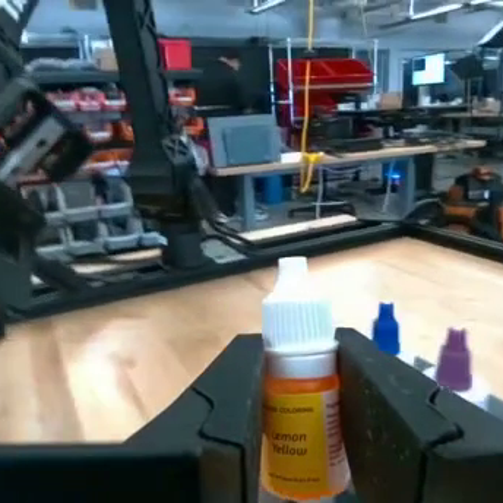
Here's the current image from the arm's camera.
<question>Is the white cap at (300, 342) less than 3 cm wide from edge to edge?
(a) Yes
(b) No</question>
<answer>a</answer>
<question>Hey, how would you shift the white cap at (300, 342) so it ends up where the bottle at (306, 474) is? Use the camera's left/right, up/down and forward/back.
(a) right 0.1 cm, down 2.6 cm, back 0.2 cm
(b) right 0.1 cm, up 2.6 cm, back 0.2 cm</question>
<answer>a</answer>
